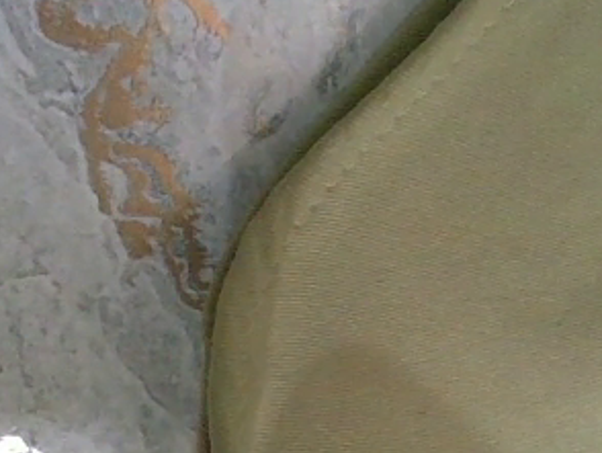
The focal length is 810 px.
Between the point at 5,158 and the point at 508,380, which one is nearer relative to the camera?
the point at 5,158

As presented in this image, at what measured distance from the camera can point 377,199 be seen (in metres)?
0.107

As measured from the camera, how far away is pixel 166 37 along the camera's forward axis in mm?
91

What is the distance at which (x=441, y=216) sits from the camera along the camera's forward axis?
0.366 ft

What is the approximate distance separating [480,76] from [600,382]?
5.5 cm

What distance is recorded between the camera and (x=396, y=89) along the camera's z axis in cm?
10.3

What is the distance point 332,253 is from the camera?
107 mm

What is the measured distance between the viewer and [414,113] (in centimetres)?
10.5

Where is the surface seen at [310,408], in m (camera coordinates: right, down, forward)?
(0.001, 0.026, 0.113)

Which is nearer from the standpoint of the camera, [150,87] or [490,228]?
[150,87]

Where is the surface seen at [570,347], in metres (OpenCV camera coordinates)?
(0.041, 0.019, 0.126)

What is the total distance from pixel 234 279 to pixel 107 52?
32mm

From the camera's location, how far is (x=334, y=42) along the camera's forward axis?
0.325 feet

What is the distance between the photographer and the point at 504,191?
0.114 metres

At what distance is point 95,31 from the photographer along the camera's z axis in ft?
0.290

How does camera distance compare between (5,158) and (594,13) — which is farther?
(594,13)

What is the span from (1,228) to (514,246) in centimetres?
7.0

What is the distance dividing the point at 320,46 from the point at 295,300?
3.2 centimetres

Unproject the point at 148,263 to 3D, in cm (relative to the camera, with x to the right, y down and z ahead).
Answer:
(-1.9, 0.5, 9.9)

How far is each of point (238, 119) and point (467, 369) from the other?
0.052 metres
